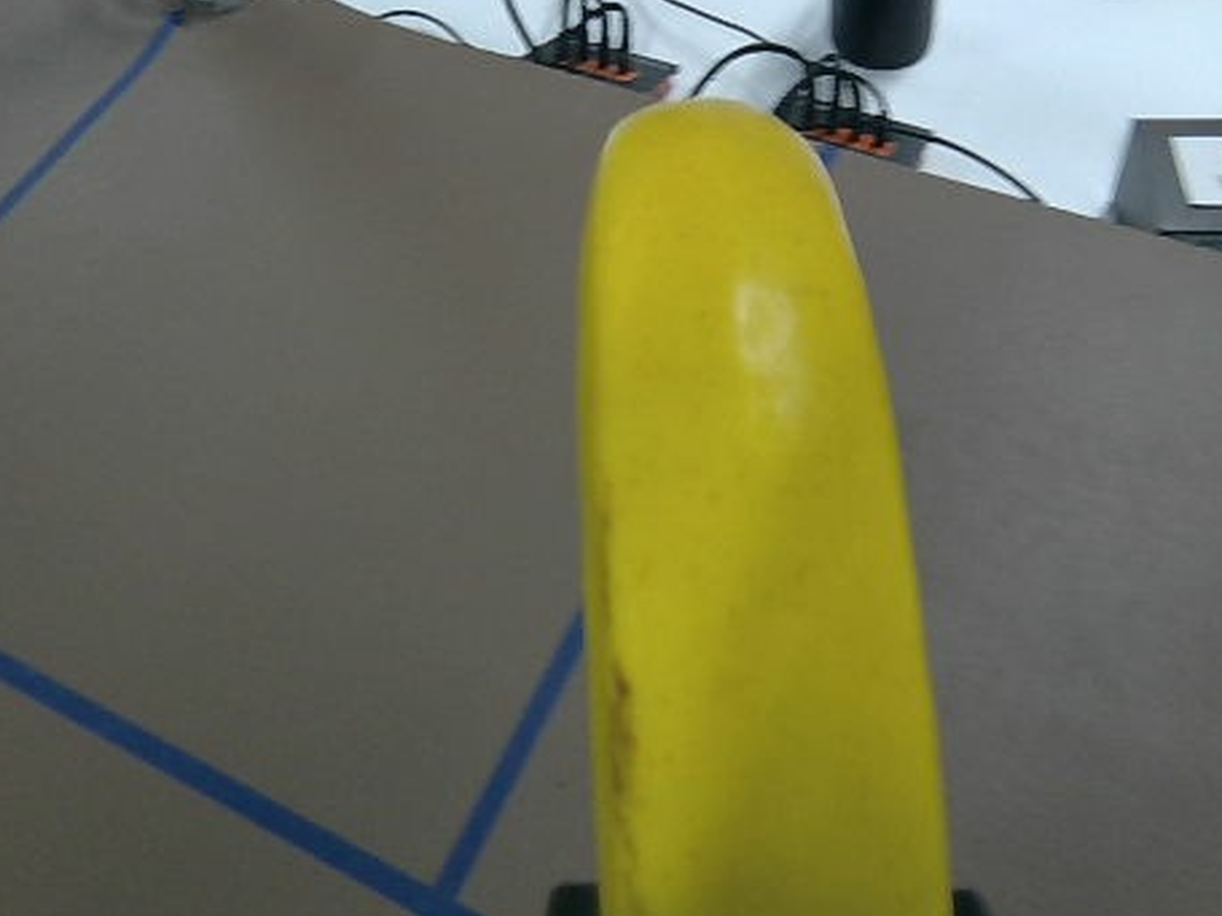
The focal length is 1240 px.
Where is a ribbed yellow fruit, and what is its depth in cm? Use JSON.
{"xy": [769, 780], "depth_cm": 12.2}
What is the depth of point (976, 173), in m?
0.761
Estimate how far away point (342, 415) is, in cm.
57.4
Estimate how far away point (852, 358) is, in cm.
13.9
